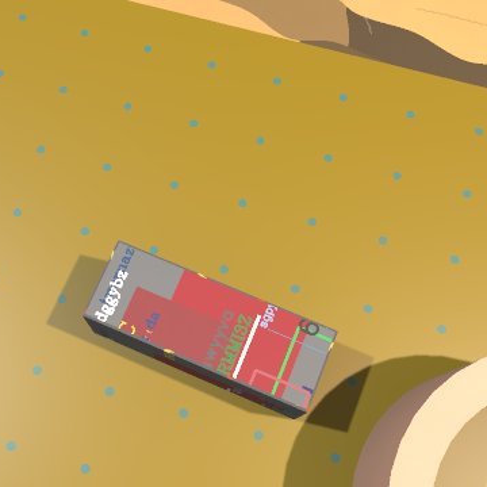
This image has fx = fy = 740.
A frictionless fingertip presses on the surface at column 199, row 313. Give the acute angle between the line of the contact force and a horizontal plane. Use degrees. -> 90°
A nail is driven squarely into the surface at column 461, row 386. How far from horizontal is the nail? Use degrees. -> 90°
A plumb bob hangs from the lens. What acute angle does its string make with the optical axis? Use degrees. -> 18°
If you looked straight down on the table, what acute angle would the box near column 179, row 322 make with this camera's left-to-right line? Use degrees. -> 22°
